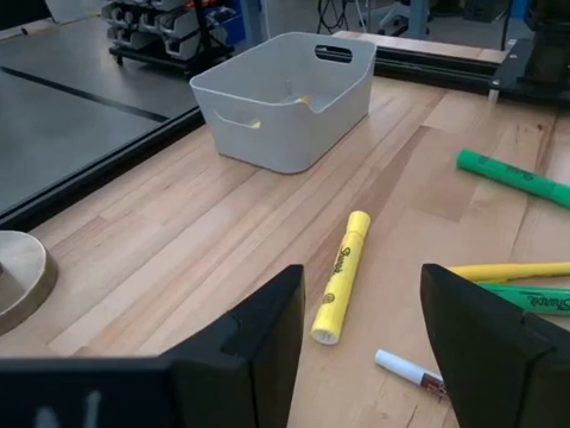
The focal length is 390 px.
Distance between end-effector fingertips and the yellow marker at column 340, row 279?
Answer:
Close to 6.5 inches.
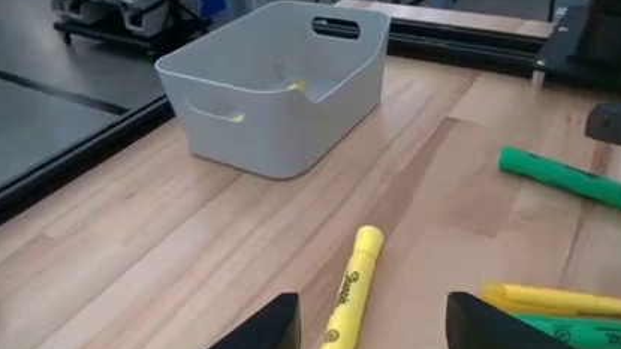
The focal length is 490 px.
Distance between end-effector fingertips and the yellow highlighter?
Answer:
Close to 6.7 inches.
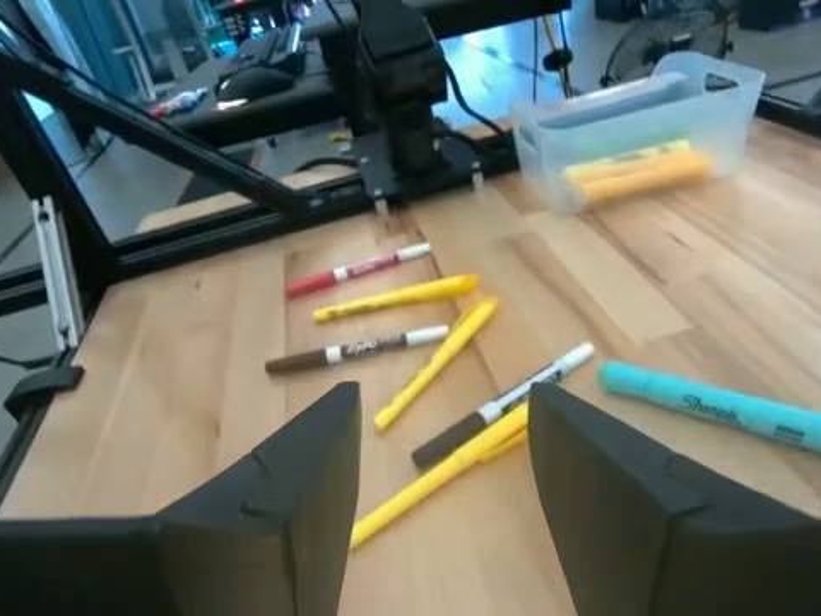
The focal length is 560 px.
Distance between end-effector fingertips and the light-blue marker?
Answer:
Close to 9.5 inches.
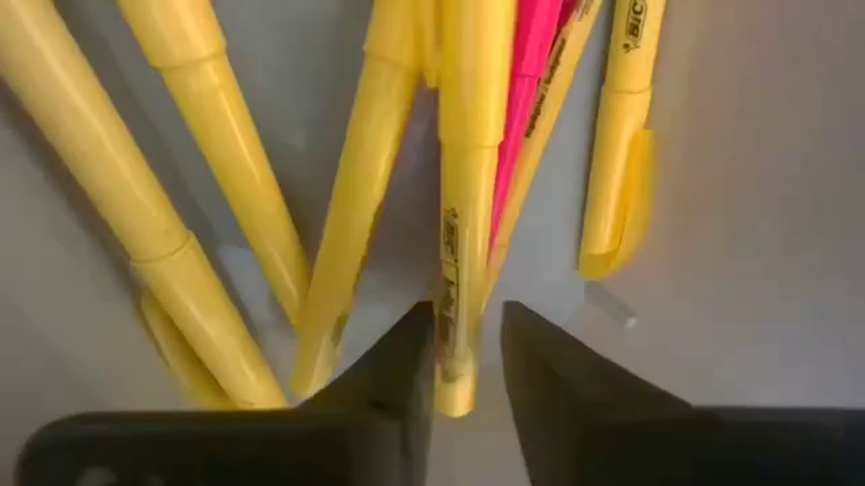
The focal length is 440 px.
Distance between end-effector fingertips and the yellow marker at column 460, row 203?
Answer:
Close to 1.4 inches.
